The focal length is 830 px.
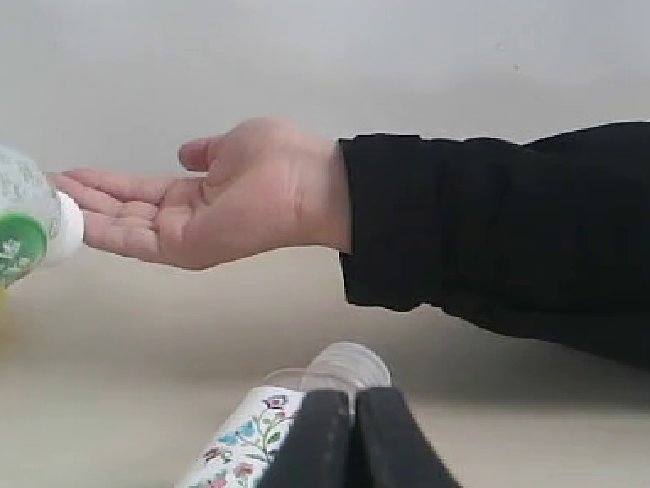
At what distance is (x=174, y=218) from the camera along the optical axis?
405 mm

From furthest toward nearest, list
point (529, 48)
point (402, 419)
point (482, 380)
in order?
1. point (529, 48)
2. point (482, 380)
3. point (402, 419)

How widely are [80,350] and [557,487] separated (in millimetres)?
296

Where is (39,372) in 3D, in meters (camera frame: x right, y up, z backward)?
(-0.171, -0.077, -0.508)

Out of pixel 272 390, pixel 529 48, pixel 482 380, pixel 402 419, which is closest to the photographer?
pixel 402 419

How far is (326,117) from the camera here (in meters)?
0.70

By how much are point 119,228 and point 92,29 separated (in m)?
0.32

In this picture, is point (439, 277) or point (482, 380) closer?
point (439, 277)

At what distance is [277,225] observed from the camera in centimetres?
38.9

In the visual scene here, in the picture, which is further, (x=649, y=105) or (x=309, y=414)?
(x=649, y=105)

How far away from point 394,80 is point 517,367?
29.3 centimetres

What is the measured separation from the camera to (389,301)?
40.2cm

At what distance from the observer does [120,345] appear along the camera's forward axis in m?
0.52

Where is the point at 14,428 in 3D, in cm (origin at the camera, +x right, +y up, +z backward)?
(-16.9, -10.0, -46.4)

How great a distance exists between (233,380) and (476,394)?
0.14m

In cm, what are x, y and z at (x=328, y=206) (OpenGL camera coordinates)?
(0.2, 1.8, -39.0)

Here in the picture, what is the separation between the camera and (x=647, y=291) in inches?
14.54

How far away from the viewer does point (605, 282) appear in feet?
1.22

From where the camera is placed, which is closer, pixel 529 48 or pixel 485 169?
pixel 485 169

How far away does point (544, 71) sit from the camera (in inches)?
26.12

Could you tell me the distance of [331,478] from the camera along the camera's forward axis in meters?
0.09

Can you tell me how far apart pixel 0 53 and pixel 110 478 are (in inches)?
16.23

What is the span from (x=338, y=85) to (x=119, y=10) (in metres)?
0.18
